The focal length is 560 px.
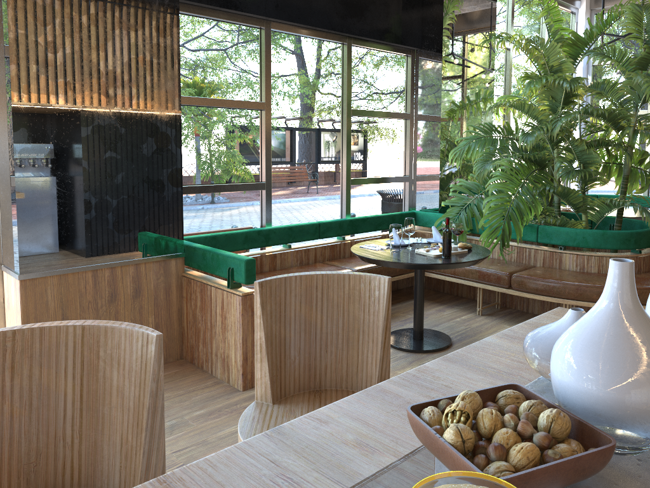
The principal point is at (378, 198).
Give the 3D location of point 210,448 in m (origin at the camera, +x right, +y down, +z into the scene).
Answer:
(-0.86, 1.28, 2.90)

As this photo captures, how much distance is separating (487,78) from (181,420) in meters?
4.99

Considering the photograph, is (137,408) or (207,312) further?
(207,312)

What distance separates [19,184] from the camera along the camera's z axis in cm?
328

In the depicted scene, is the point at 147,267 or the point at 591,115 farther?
the point at 591,115

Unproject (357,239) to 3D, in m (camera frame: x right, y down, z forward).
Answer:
(-0.22, 0.40, 5.65)

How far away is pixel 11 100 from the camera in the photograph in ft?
10.6

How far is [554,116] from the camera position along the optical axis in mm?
5260

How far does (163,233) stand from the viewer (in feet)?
12.9

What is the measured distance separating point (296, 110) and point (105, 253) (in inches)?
86.9

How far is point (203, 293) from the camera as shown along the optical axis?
12.6ft

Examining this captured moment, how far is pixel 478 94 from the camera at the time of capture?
21.5ft

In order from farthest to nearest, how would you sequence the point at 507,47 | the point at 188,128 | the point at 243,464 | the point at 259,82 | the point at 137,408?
the point at 507,47 > the point at 259,82 > the point at 188,128 > the point at 137,408 > the point at 243,464

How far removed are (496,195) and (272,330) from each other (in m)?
3.72

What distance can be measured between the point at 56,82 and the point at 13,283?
4.08 ft

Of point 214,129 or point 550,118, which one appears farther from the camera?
point 550,118

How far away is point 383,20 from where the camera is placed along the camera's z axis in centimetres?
576

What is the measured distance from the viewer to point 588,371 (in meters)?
0.64

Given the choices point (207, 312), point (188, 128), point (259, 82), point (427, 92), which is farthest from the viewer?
point (427, 92)

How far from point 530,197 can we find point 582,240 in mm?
635

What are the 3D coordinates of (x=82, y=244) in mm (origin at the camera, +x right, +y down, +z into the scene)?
(-1867, 286, 3557)

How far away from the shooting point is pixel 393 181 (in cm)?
618

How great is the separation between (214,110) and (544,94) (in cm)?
333
